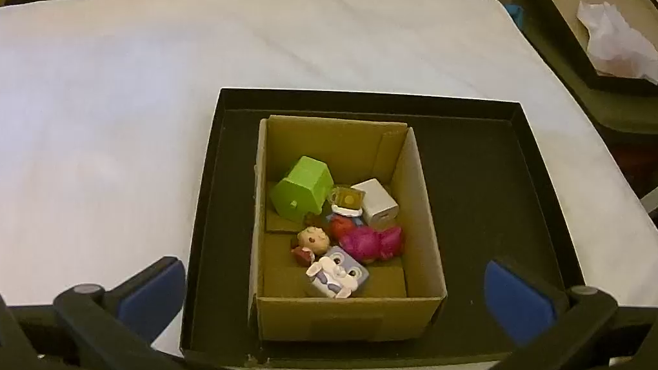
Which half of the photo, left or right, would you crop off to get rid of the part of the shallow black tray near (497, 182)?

right

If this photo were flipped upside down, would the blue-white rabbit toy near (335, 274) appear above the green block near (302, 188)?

yes

